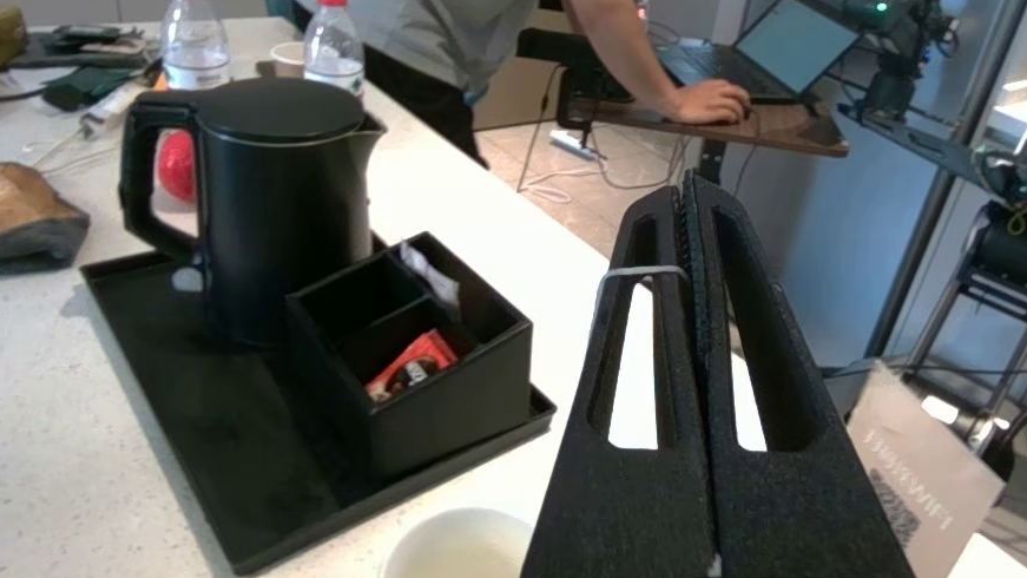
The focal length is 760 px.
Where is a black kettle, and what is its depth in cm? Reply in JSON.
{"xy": [284, 132], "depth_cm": 54.8}
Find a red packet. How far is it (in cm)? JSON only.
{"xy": [426, 356], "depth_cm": 55.0}
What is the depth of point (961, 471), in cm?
40.8
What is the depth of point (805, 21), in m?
1.62
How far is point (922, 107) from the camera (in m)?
1.60
